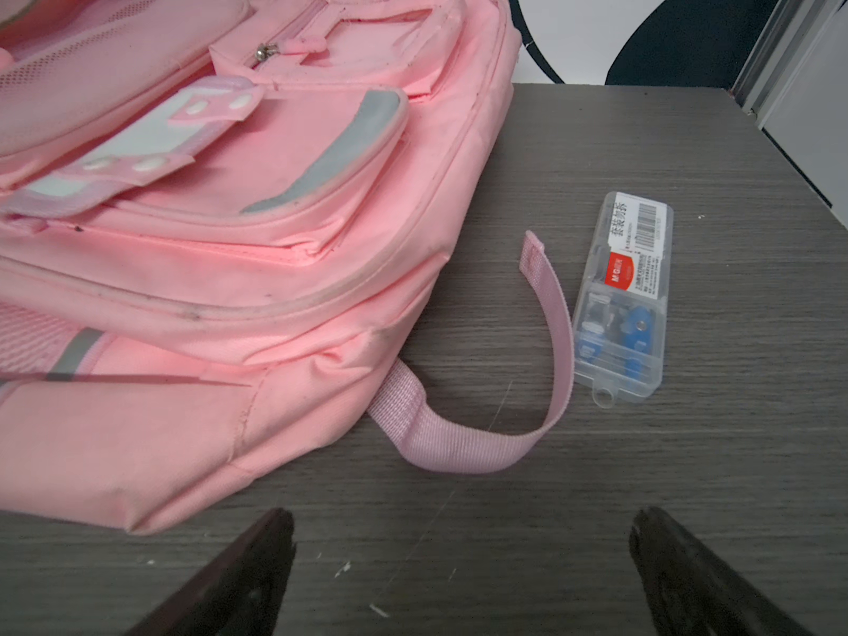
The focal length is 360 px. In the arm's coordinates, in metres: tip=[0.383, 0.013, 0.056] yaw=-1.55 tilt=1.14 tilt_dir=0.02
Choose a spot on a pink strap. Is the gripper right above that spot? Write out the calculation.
Pink strap: pixel (477, 440)
Where the gripper would land: (466, 552)
Gap right in the image ≈ 0.005 m
Gap up in the image ≈ 0.032 m
Image right, in the arm's axes = (cos(yaw), sin(yaw)) = (cos(-1.55), sin(-1.55)) = (0.021, -1.000)
Image up, in the arm's axes = (-sin(yaw), cos(yaw)) = (1.000, 0.021)
Move = gap right · image right + gap up · image up = 0.005 · (0.021, -1.000) + 0.032 · (1.000, 0.021) = (0.032, -0.004) m
New position = tip + move = (0.383, 0.013) + (0.032, -0.004) = (0.415, 0.009) m
Length of the move = √(0.032² + (-0.004)²) = 0.032 m
Lined up (within 0.02 m)? 0.032 ≥ 0.02, so no
